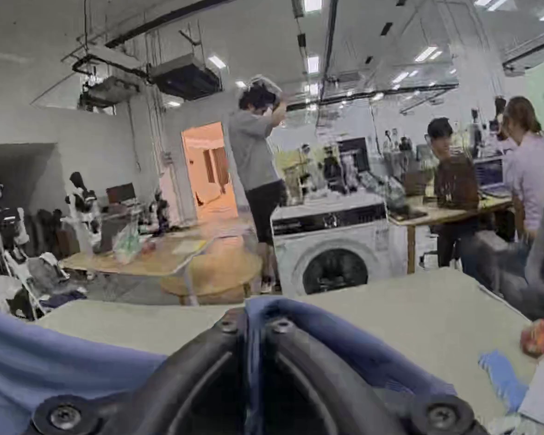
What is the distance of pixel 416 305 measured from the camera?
804 mm

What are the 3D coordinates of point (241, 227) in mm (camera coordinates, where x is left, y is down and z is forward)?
(561, 190, 4913)

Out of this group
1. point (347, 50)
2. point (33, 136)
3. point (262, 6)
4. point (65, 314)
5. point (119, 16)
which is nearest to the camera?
point (65, 314)

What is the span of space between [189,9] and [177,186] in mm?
4273

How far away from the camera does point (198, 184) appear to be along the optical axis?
6.401m

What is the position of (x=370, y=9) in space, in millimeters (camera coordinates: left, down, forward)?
(-2974, -5804, 5603)

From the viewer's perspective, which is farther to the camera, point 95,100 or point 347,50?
point 347,50

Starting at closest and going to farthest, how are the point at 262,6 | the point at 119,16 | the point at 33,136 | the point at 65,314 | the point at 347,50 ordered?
1. the point at 65,314
2. the point at 33,136
3. the point at 119,16
4. the point at 262,6
5. the point at 347,50

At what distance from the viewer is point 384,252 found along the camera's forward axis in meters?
1.270

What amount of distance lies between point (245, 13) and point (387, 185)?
642.6 centimetres

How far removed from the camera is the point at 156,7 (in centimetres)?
399.2

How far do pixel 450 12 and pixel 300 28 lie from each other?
429.6 centimetres

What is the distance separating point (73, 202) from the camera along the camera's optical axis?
297.9 cm

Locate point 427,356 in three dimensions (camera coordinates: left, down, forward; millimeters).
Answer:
(-414, 370, 563)

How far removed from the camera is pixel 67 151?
12.858ft

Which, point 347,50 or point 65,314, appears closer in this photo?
point 65,314

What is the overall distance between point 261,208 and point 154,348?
1374 mm

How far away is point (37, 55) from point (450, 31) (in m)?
10.340

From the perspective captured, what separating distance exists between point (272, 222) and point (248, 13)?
659.8 cm

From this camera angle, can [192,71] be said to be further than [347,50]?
No

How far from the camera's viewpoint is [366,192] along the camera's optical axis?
149.9 centimetres

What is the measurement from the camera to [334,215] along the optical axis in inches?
49.62

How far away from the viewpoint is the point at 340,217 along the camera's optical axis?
125.7 cm
